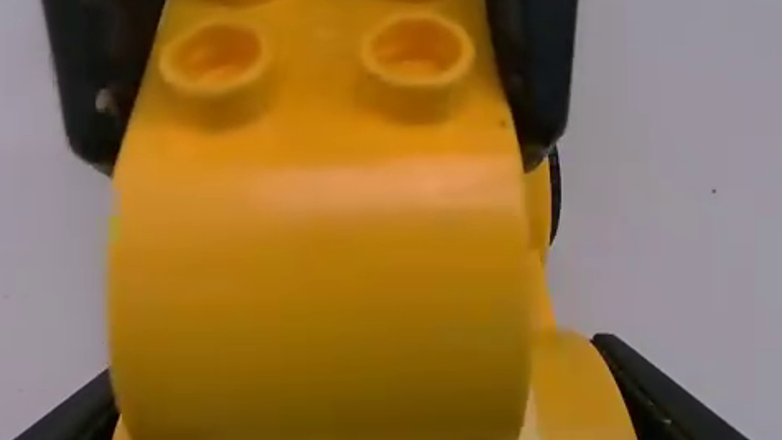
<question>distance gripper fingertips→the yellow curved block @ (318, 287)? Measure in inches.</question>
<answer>2.0 in</answer>
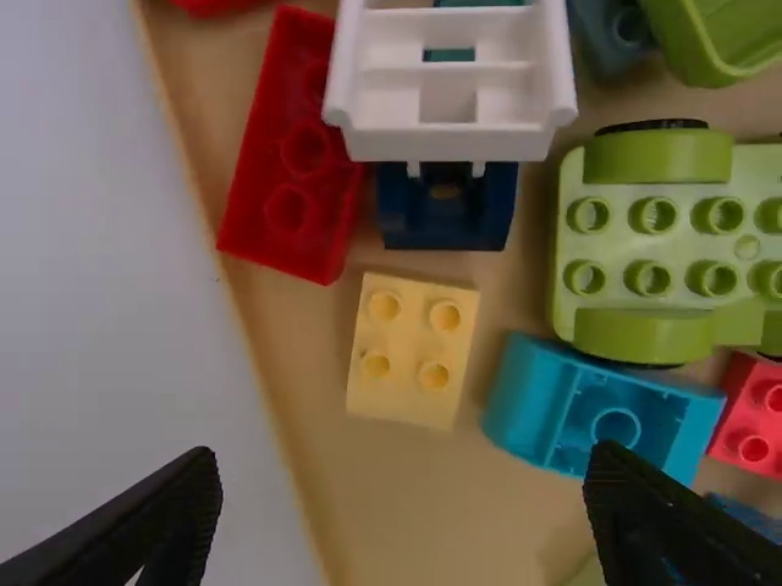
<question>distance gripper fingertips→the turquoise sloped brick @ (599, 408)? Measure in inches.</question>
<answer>2.3 in</answer>
